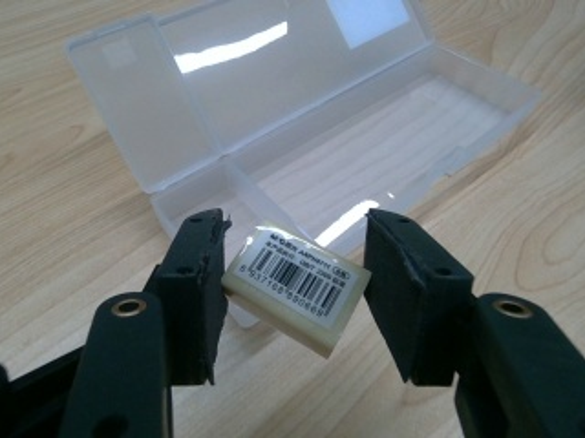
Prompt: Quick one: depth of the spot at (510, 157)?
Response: 232 mm

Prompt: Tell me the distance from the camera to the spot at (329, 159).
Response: 224 mm

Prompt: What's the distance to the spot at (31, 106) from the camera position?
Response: 239 mm

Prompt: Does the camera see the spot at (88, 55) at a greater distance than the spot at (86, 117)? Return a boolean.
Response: False

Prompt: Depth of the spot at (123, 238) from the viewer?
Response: 184 mm

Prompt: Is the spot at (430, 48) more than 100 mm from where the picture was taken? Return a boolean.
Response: True

